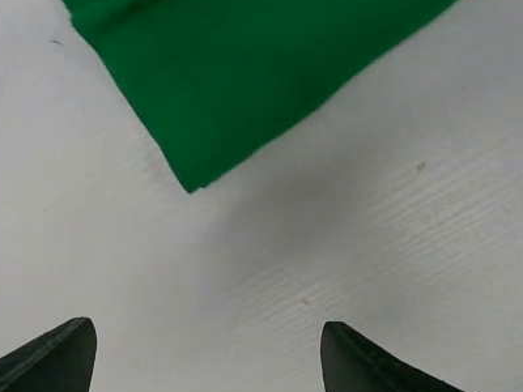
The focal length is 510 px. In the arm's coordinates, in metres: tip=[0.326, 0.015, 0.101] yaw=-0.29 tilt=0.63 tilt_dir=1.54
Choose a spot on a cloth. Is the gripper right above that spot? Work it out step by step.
Cloth: pixel (224, 45)
Where the gripper would land: (248, 257)
Error right in the image ~ -0.010 m
Error up in the image ~ 0.088 m
Image right, in the arm's axes = (cos(yaw), sin(yaw)) = (cos(-0.29), sin(-0.29)) = (0.958, -0.286)
Image up, in the arm's axes = (-sin(yaw), cos(yaw)) = (0.286, 0.958)
Move = error right * image right + error up * image up = -0.010 * (0.958, -0.286) + 0.088 * (0.286, 0.958) = (0.016, 0.087) m
Target = tip + move = (0.326, 0.015) + (0.016, 0.087) = (0.342, 0.102) m
Length of the move = sqrt(0.016**2 + 0.087**2) = 0.088 m
Lined up (within 0.02 m)? 0.088 >= 0.02, so no
